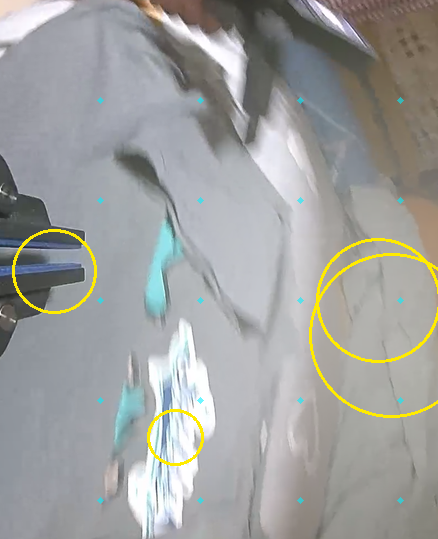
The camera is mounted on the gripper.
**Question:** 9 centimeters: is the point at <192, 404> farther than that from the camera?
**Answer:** Yep.

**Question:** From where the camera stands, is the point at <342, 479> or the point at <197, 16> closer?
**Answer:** Weighing the point at <342, 479> against the point at <197, 16> for camera distance, the nearer is the point at <197, 16>.

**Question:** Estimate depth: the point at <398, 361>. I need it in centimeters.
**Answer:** The distance between the lens and the point at <398, 361> is 62.7 centimeters.

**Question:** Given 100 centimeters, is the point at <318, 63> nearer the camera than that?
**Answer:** Yep.

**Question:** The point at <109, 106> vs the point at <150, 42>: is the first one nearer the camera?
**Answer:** Yep.

